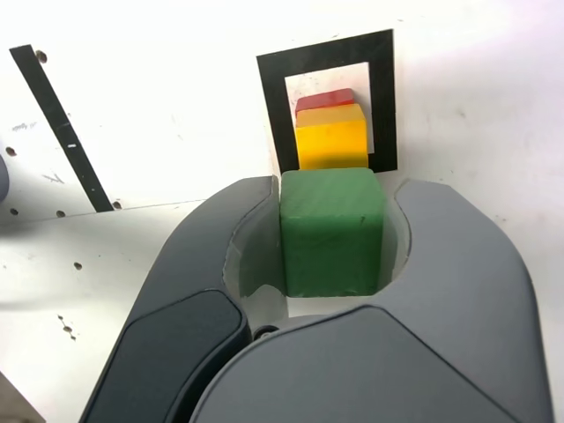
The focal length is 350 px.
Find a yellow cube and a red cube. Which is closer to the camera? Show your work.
Yellow cube: pixel (332, 139), depth ≈ 19.6 cm
Red cube: pixel (325, 98), depth ≈ 24.9 cm
Depths: 19.6 < 24.9
Closer to the camera: yellow cube
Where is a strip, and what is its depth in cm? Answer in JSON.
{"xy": [62, 129], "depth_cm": 29.6}
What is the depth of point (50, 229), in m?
0.35
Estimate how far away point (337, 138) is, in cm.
19.5
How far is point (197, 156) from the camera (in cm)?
29.7
